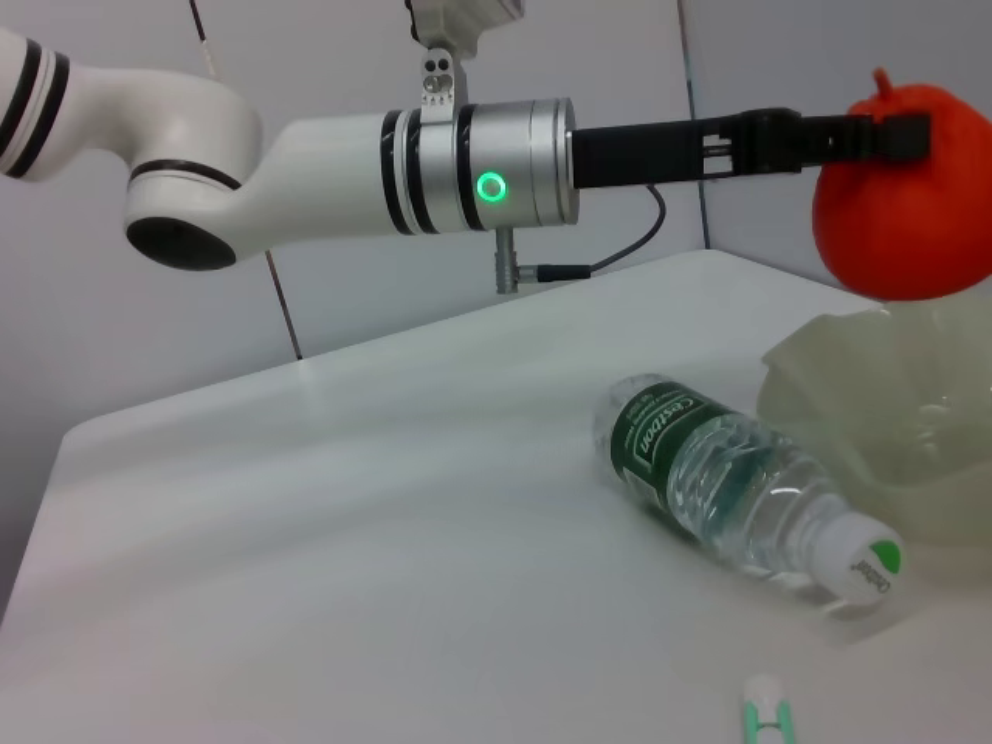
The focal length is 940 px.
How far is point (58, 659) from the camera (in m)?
0.45
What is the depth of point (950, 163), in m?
0.35
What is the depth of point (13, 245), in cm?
73.4
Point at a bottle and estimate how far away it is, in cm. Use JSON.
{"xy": [732, 484], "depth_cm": 38.3}
